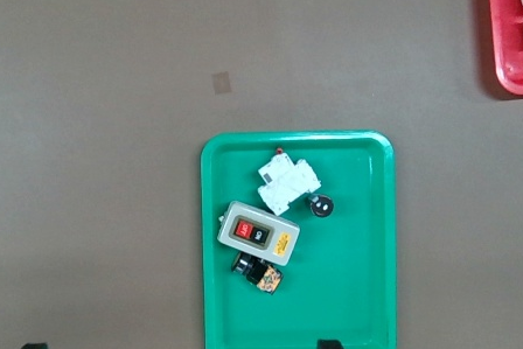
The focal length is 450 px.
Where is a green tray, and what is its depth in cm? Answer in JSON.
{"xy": [350, 292], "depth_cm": 64.4}
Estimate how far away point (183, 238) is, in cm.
64.8
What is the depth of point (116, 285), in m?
0.652
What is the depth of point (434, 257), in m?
0.643
